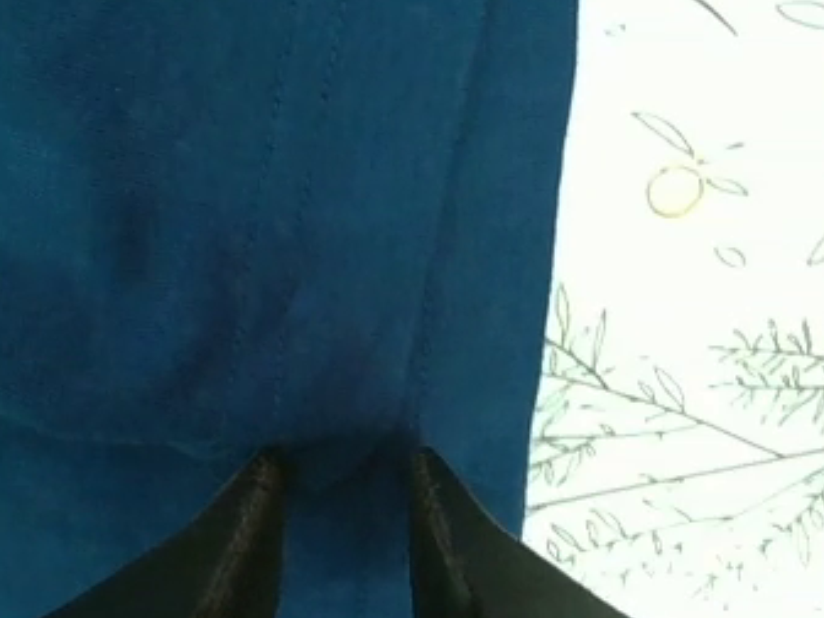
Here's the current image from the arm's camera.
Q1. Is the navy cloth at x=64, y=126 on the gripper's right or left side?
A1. Left

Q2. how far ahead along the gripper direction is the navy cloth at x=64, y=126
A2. 0.028 meters

